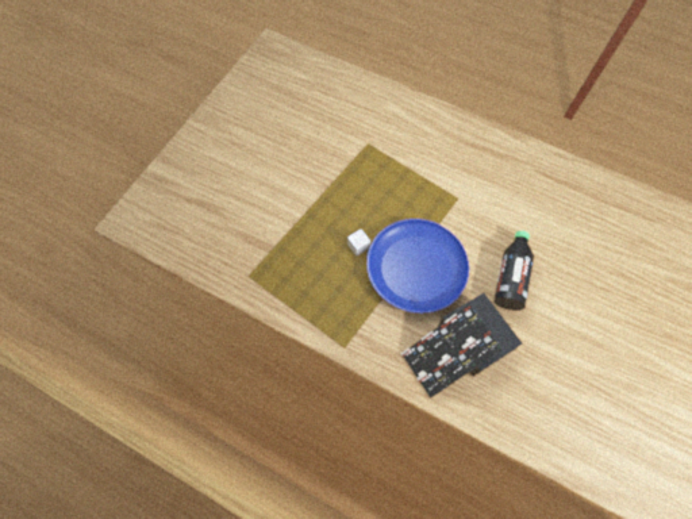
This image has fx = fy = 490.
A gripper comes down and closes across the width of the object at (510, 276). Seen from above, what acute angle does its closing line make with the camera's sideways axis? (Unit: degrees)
17
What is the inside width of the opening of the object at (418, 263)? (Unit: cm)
20.7
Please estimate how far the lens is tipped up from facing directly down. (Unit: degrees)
24
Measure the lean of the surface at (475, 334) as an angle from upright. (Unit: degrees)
58
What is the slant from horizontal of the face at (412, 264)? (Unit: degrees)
0
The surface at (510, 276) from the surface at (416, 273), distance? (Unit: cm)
18.7
